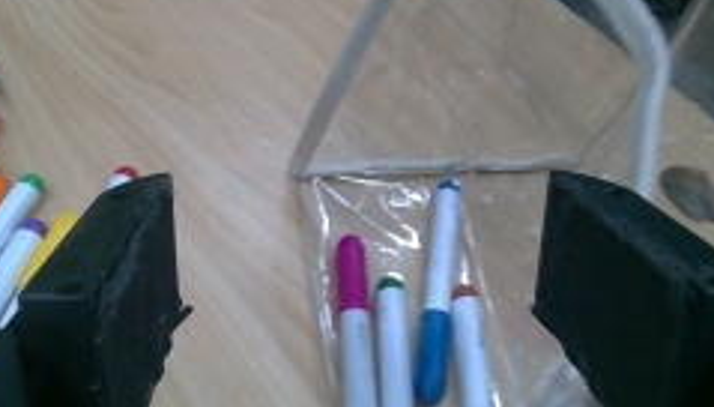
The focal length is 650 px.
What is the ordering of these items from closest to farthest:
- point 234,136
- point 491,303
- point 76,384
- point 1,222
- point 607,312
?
point 76,384, point 607,312, point 1,222, point 491,303, point 234,136

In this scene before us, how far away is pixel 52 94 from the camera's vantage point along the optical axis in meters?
0.385

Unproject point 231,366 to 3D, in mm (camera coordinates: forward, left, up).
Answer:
(311, 61, -78)

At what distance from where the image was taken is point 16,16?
1.369ft

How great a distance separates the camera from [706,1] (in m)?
0.321

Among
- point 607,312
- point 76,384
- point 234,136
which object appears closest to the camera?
point 76,384

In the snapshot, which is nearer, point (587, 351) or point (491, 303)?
point (587, 351)

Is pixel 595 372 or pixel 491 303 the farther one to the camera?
pixel 491 303

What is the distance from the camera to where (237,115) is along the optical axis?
0.408 metres

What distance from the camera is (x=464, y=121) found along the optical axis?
44.6cm

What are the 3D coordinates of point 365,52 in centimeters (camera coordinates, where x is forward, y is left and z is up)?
(29.3, -0.4, 6.9)

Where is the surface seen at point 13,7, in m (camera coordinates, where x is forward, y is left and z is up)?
(0.422, 0.237, 0.135)

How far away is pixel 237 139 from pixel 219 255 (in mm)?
85

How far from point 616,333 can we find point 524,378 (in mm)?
273

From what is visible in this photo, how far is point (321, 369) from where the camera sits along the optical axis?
321mm

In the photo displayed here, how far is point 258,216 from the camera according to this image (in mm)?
365

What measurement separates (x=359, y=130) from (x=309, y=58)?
3.03 inches

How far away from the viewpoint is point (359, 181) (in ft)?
1.300

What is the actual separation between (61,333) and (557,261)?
2.75 inches

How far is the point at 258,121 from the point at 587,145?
22.9cm

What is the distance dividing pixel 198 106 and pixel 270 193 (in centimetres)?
8.0

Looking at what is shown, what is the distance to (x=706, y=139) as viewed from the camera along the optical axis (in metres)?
0.496

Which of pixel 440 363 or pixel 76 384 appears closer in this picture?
pixel 76 384
